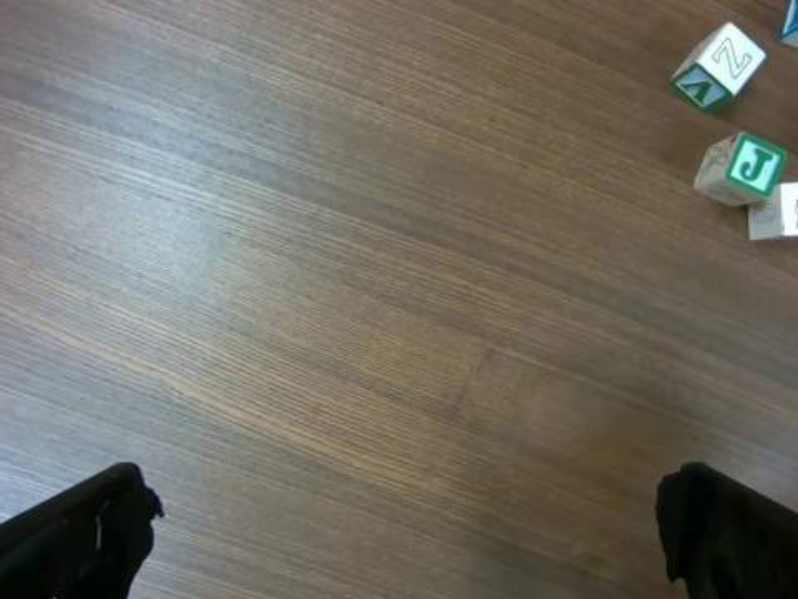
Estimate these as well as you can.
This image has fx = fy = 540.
How far does the hand have to reach forward to get level with the pale cube located at (724, 60)? Answer in a sentence. I'd say 26.4cm.
Teleop check: in the wrist view, should I jog up or down to line up with the pale cube located at (724, 60), and how far? Tell me briefly. Estimate: 6.1cm up.
Is the pale cube located at (724, 60) right of the gripper or left of it? Answer in a sentence. Pretty sure it's right.
